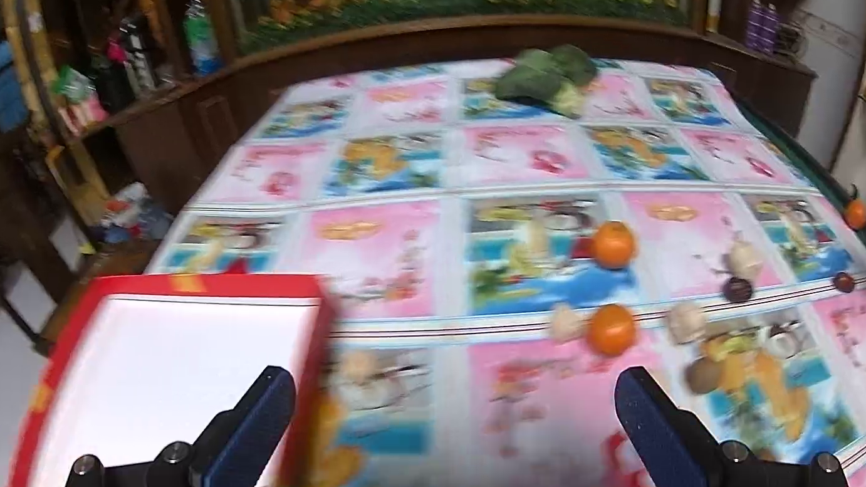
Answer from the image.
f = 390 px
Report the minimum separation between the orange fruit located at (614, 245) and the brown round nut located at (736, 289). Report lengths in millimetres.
75
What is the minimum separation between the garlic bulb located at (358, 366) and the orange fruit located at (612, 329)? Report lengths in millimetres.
125
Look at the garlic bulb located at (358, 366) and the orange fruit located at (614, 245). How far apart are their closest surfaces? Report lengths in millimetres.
162
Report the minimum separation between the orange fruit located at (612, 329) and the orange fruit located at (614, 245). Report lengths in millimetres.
49
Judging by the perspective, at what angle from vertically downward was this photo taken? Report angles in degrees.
48
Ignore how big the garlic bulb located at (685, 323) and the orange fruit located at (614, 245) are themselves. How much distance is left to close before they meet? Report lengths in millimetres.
50
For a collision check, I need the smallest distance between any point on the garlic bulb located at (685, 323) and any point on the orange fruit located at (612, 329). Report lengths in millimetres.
32
